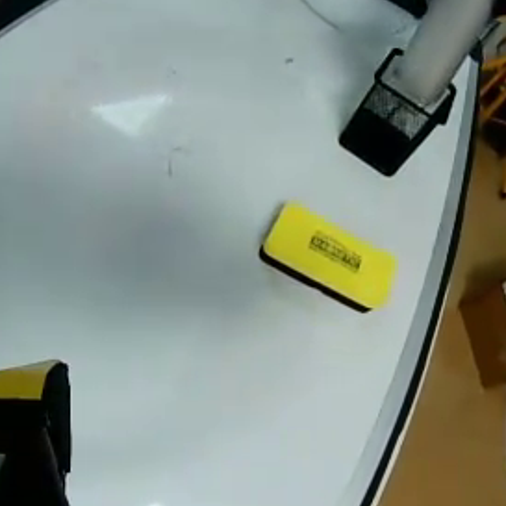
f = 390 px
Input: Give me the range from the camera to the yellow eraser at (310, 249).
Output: Close to 31.3cm.
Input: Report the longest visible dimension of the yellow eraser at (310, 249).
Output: Best guess, 11.0cm.
